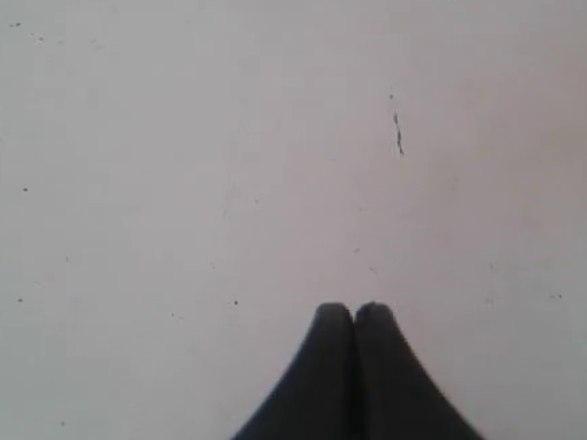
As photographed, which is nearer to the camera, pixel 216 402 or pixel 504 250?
pixel 216 402

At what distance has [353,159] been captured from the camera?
1.152ft

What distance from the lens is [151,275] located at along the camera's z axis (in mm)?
305

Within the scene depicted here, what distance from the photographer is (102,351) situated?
285 mm

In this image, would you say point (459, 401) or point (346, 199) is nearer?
point (459, 401)

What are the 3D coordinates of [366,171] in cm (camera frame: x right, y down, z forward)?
(3.9, -2.6, 34.8)

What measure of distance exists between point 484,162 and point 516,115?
0.04 metres

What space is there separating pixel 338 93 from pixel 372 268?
0.11 m

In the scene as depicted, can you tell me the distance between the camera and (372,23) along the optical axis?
0.41 m

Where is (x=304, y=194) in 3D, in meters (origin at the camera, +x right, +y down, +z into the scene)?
(0.006, -0.013, 0.336)

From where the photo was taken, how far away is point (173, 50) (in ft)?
1.24

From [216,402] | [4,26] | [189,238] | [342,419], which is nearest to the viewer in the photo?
[342,419]

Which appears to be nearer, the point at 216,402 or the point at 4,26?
the point at 216,402

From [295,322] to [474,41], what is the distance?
8.91 inches

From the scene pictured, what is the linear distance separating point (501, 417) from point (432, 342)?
42 mm

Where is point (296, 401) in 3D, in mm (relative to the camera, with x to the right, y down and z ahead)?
(1, 23, 85)

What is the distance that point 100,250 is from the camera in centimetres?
30.9

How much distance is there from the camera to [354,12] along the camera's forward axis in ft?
1.35

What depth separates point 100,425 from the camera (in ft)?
0.88

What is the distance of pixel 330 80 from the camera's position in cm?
38.0

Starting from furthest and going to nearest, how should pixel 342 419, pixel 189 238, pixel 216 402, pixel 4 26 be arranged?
1. pixel 4 26
2. pixel 189 238
3. pixel 216 402
4. pixel 342 419

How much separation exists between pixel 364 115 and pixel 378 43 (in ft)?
0.20

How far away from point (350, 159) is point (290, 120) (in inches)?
1.60
